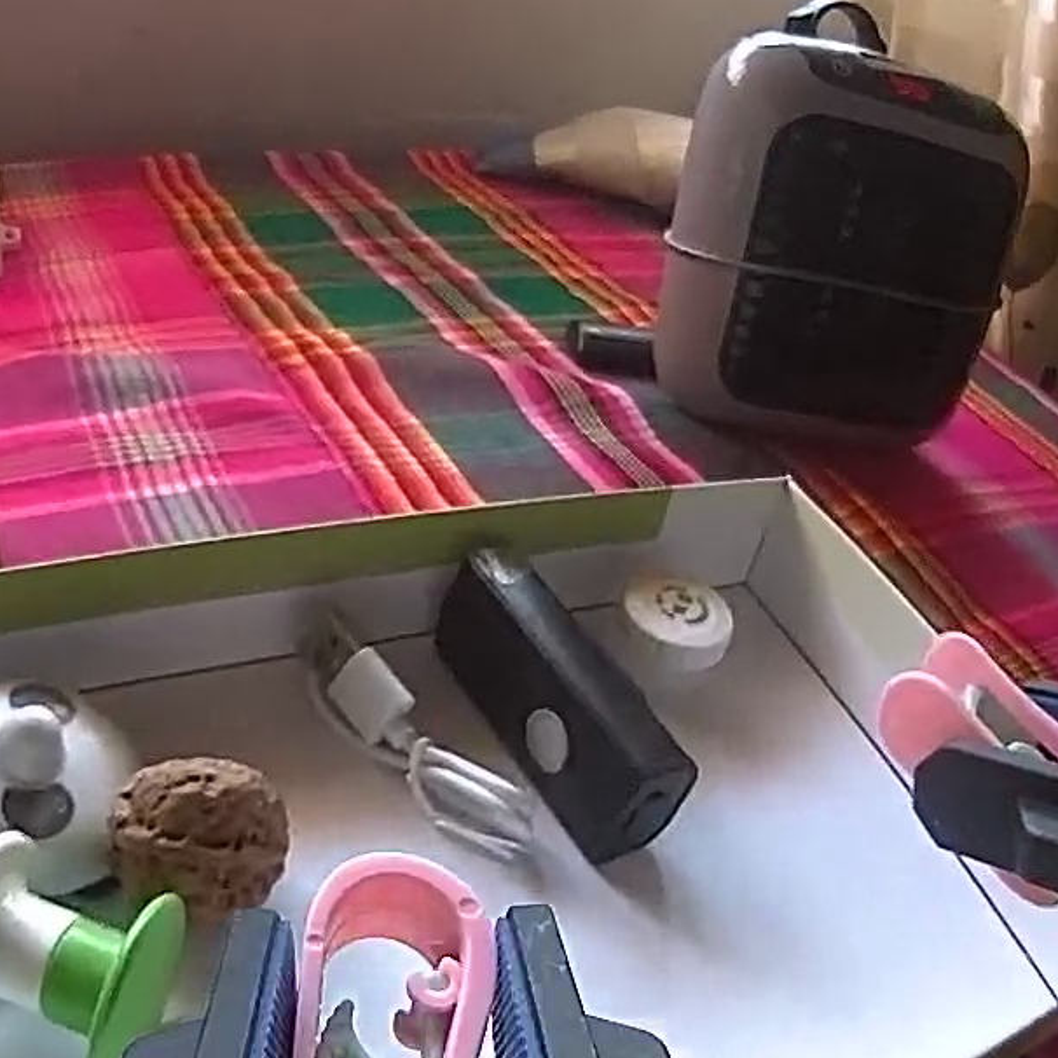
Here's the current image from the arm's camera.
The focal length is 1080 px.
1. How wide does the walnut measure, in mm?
30
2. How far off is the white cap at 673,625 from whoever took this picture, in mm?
232
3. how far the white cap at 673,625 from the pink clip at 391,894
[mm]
135
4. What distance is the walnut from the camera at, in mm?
167
